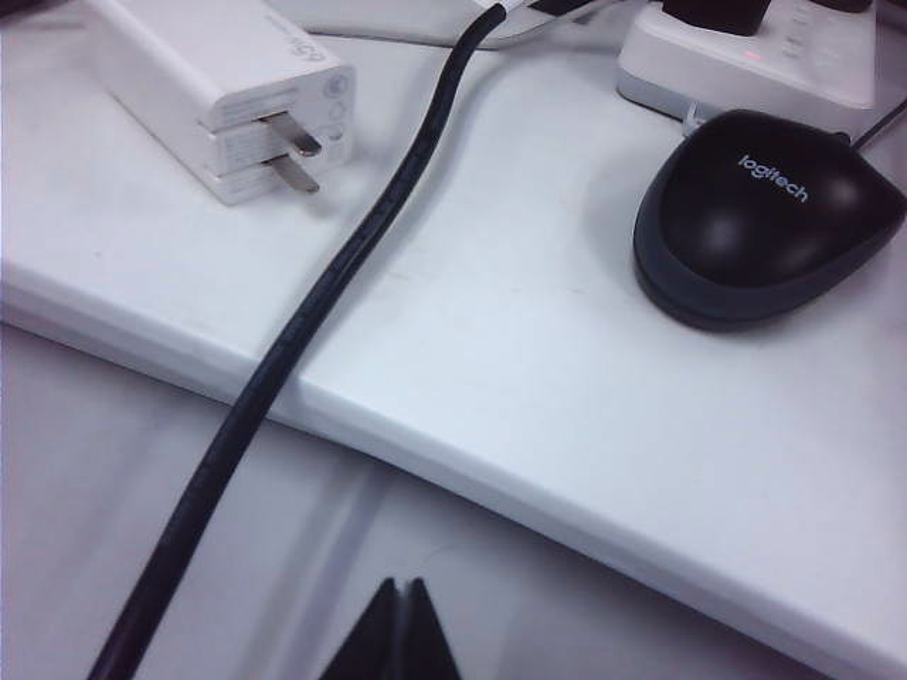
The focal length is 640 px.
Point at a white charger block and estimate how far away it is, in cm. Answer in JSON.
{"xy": [228, 85], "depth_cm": 15.4}
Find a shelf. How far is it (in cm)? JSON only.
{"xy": [567, 411], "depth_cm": 15.0}
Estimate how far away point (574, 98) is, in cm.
24.8
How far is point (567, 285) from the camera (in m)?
0.178
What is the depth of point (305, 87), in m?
0.165
